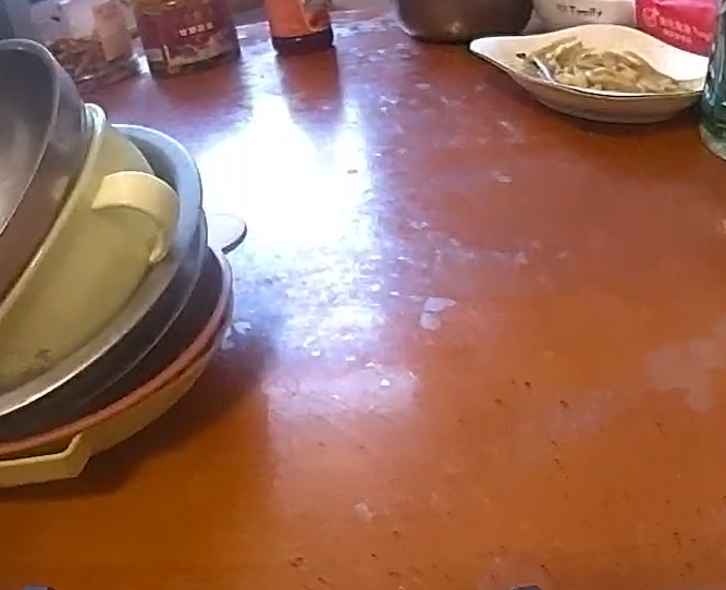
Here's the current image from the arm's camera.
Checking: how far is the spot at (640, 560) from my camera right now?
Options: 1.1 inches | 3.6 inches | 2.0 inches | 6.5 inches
6.5 inches
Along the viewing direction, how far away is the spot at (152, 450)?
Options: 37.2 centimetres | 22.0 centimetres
22.0 centimetres
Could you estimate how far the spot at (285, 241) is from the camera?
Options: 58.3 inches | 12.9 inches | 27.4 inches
12.9 inches
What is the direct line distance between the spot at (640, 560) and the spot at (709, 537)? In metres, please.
0.024 metres
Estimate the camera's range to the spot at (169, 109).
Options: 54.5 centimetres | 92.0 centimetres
54.5 centimetres
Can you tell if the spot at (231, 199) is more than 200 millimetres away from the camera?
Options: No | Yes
Yes
